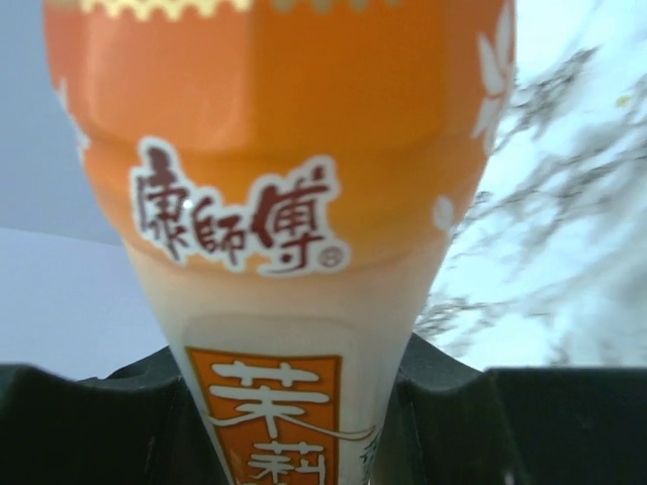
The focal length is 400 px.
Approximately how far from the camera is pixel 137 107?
0.040 meters

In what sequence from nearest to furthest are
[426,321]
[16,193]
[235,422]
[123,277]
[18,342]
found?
[235,422]
[426,321]
[18,342]
[16,193]
[123,277]

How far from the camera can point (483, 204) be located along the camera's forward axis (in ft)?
1.056

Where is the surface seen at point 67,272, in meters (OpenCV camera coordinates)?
(-0.380, 0.037, 0.575)

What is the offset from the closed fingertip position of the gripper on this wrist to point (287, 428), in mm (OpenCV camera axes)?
(0, 13, -80)

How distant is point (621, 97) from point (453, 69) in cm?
29.8

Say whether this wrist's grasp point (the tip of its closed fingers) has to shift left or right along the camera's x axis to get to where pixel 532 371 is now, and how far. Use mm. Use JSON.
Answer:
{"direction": "right", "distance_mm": 24}

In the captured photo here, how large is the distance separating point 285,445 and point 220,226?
47 millimetres

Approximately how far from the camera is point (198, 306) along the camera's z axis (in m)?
0.054

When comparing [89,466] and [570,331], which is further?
[570,331]

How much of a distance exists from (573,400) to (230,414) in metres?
0.054

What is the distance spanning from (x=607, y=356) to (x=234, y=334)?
0.270 meters

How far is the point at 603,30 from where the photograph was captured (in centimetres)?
27.8

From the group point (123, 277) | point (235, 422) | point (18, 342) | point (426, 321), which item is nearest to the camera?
point (235, 422)

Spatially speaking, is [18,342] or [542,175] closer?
[542,175]

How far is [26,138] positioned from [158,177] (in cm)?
58.6

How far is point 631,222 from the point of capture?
0.246m

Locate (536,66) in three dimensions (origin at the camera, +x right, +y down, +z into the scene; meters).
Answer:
(0.166, -0.143, 0.309)

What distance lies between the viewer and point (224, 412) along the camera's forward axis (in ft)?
0.223

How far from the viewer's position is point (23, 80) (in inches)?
17.52

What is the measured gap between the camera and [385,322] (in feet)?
0.197

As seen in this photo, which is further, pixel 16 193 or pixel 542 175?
pixel 16 193

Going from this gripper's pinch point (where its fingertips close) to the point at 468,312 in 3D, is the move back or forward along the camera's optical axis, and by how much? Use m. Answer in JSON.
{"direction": "forward", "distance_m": 0.166}

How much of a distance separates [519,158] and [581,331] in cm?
13.6

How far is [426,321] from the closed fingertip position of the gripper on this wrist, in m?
0.220

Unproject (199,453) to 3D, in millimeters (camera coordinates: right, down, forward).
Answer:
(-23, 37, 71)

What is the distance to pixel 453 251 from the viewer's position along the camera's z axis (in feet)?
1.099
